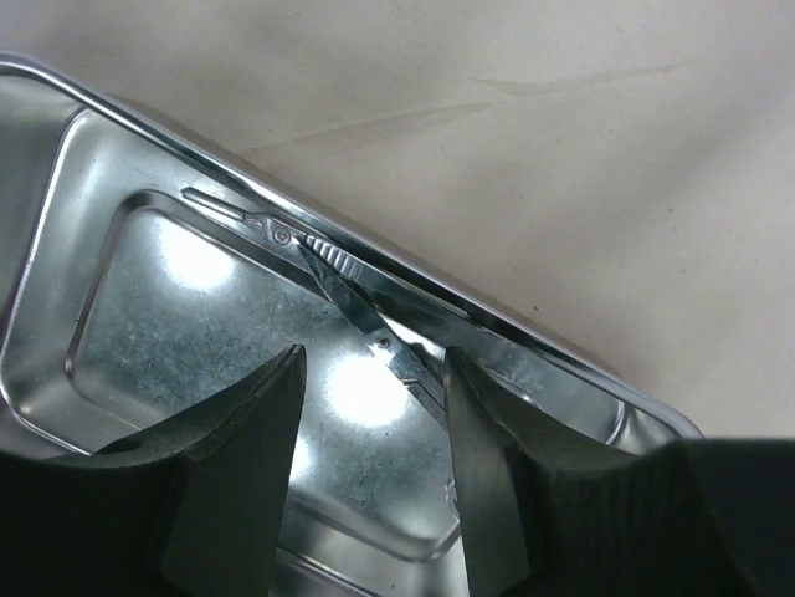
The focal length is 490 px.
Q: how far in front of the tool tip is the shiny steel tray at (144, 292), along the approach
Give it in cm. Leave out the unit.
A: 3.3
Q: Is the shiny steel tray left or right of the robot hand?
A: left
